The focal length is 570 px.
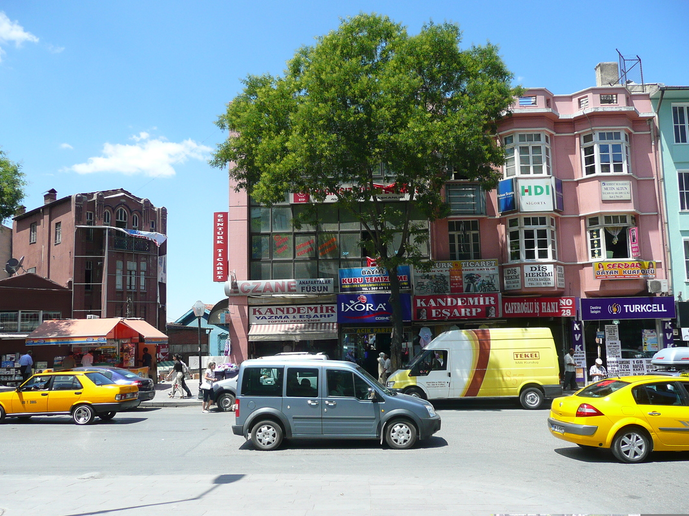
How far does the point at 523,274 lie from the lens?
2323 centimetres

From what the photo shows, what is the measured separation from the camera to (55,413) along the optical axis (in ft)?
50.2

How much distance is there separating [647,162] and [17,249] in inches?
1876

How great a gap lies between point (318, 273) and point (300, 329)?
2.60m

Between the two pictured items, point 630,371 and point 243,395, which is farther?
point 630,371

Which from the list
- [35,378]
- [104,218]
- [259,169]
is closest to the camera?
[35,378]

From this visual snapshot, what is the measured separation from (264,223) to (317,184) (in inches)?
225

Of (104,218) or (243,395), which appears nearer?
(243,395)

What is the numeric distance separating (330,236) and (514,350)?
34.8 feet

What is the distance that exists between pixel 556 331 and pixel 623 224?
17.6ft

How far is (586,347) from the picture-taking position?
24208 millimetres

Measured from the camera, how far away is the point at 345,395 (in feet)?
36.2

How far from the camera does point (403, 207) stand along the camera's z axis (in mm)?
25119

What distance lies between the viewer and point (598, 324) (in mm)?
24173

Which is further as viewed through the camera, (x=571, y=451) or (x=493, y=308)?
(x=493, y=308)

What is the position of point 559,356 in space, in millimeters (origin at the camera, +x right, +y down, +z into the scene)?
(9250, 4235, 24249)

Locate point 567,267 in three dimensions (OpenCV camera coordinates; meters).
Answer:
(9.58, 0.40, 24.23)

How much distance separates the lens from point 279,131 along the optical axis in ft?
69.9

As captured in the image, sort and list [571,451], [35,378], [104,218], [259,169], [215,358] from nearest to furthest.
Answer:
[571,451]
[35,378]
[259,169]
[215,358]
[104,218]

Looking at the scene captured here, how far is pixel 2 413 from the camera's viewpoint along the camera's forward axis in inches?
611

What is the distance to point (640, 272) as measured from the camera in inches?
914

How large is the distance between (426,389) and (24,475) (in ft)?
36.6

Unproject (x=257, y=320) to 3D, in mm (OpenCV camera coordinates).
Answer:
(-3830, 2767, 24893)
